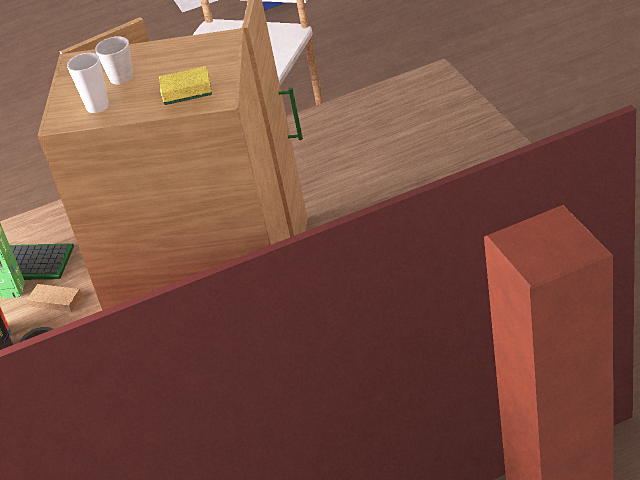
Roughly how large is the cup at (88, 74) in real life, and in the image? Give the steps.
Physical span: about 12.0 cm
Edge pixels: (79, 54), (104, 109)
Apparent span = sqrt((104 - 79)^2 + (109 - 54)^2) = 60 px
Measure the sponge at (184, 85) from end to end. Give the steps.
Physical span: about 9.8 cm
Edge pixels: (161, 90), (209, 80)
Apparent span = sqrt((209 - 161)^2 + (90 - 80)^2) = 49 px
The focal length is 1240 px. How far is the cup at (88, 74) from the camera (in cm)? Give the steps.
Depth = focal length * physical span / apparent span = 1240 * 12.0 / 60 = 248.0 cm
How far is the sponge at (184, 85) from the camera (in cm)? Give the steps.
Depth = focal length * physical span / apparent span = 1240 * 9.8 / 49 = 248.0 cm
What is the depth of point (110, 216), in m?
2.611
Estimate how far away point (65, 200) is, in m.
2.582
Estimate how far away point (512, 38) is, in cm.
499.5
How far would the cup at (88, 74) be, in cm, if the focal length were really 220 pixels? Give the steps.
Depth = focal length * physical span / apparent span = 220 * 12.0 / 60 = 44.0 cm
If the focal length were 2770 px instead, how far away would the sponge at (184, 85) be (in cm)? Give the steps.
Depth = focal length * physical span / apparent span = 2770 * 9.8 / 49 = 554.0 cm
